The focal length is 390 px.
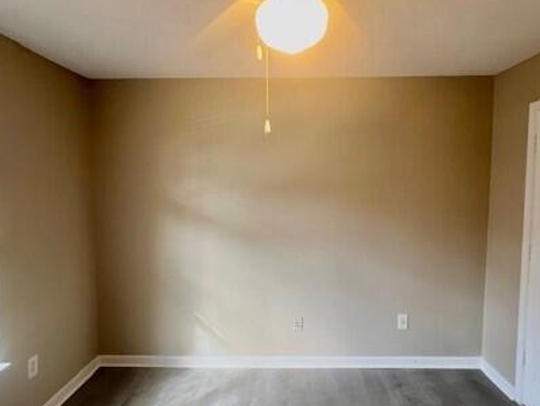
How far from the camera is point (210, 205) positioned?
3.20 m

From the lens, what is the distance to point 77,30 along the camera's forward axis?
216 cm

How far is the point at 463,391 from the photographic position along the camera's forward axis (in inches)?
110

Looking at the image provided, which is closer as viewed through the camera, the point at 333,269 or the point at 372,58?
the point at 372,58

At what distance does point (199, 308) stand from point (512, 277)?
2.39 m

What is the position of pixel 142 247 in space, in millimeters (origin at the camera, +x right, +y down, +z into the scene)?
(-1043, 366, 3241)

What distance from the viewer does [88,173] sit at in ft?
10.4

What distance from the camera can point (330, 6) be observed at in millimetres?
1812

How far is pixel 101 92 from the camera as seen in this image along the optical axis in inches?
126

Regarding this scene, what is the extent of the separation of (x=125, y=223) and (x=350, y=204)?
1835 millimetres

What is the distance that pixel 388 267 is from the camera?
3146 millimetres

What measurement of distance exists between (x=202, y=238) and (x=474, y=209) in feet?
7.24

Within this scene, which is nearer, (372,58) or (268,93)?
(372,58)

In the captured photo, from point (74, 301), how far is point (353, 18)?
8.80 feet

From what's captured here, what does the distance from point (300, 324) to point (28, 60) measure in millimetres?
2659

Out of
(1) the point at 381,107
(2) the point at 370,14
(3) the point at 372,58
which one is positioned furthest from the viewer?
(1) the point at 381,107

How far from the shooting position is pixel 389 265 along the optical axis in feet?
10.3

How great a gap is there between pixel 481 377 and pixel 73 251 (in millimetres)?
3278

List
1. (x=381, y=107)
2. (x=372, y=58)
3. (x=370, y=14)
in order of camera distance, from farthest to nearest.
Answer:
(x=381, y=107), (x=372, y=58), (x=370, y=14)

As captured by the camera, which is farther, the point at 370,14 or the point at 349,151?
the point at 349,151

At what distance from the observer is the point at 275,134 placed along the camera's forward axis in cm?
315

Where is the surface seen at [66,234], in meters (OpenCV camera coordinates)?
(-1.45, 0.22, 2.85)

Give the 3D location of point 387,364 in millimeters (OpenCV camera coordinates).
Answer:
(969, 1334, 3178)
